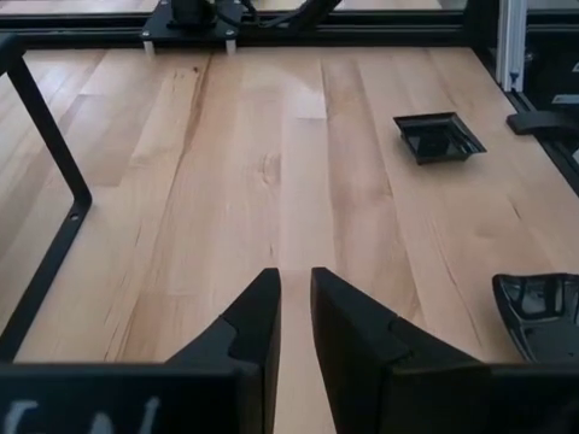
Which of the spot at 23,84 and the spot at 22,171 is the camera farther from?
The spot at 22,171
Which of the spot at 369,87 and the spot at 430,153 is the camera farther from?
The spot at 369,87
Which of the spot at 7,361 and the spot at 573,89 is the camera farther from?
The spot at 573,89
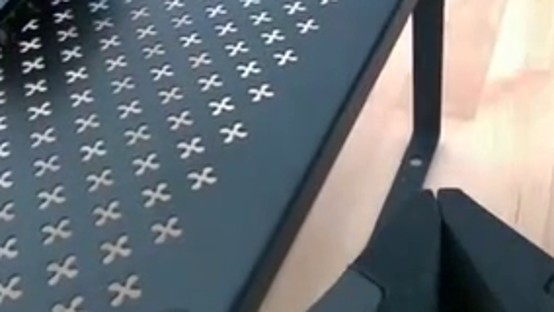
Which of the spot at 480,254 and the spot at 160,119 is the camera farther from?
The spot at 160,119
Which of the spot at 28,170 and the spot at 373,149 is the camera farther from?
The spot at 373,149
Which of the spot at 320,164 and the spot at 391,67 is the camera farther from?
The spot at 391,67
